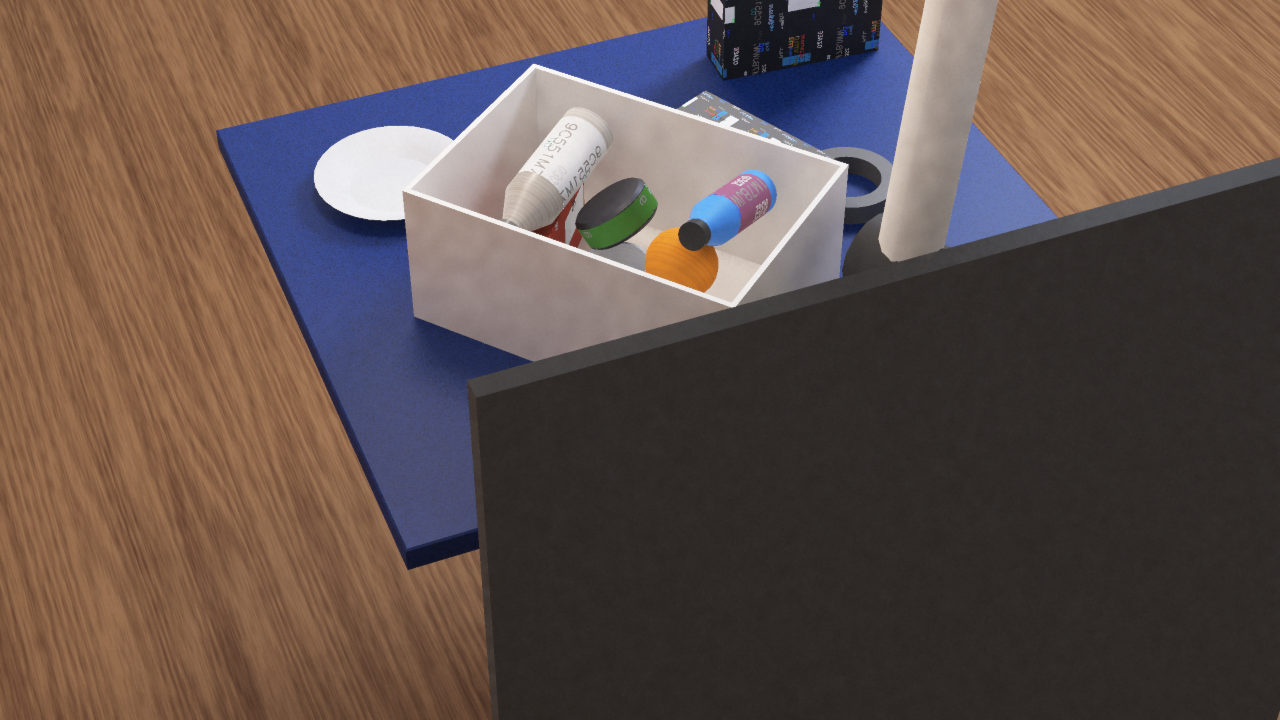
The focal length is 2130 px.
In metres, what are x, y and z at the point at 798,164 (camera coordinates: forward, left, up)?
(2.230, -0.166, 0.205)

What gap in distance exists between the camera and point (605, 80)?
261.3cm

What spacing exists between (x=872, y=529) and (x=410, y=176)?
894mm

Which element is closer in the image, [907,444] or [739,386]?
[739,386]

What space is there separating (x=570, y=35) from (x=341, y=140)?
1.67 m

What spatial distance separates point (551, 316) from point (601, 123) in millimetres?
228

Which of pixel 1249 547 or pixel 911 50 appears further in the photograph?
pixel 911 50

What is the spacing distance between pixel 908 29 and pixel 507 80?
1.67 meters

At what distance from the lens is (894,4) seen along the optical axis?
13.710ft

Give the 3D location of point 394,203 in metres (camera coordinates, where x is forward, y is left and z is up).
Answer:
(2.425, 0.280, 0.178)

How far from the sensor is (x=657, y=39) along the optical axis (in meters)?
2.68

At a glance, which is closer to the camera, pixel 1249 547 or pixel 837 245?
pixel 1249 547

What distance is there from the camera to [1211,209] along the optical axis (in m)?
1.69

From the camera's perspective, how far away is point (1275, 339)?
1.84 metres

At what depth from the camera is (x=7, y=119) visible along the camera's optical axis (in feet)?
12.78

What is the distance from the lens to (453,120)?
2.55m

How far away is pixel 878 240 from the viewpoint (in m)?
2.14

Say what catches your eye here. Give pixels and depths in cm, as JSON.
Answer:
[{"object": "bottle", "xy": [728, 210], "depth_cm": 213.2}, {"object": "plate", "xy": [376, 169], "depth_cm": 247.2}]
